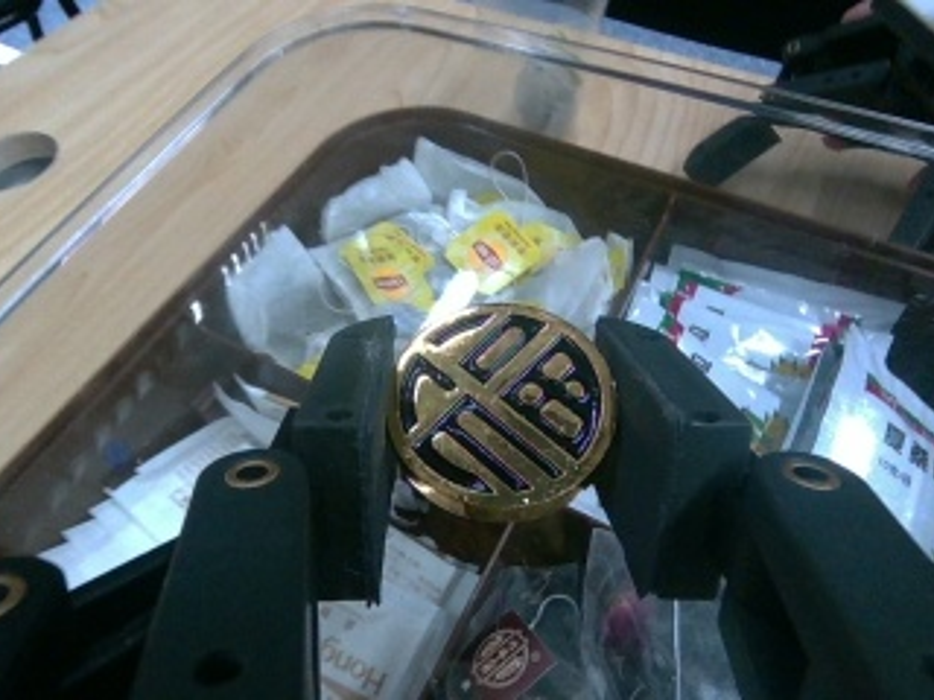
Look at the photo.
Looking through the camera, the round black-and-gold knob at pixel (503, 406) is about 96 mm away.
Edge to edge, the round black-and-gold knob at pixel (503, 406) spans 32 mm.
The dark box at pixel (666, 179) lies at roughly 227 mm from the camera.
